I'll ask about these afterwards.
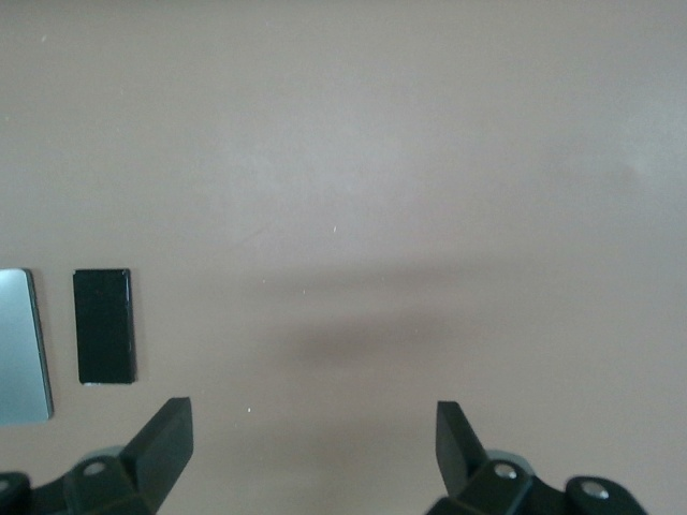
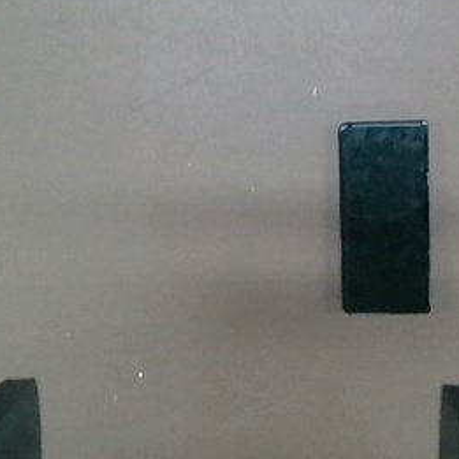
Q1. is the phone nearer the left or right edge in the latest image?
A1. right

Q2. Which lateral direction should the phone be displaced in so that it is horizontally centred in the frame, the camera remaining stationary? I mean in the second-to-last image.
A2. right

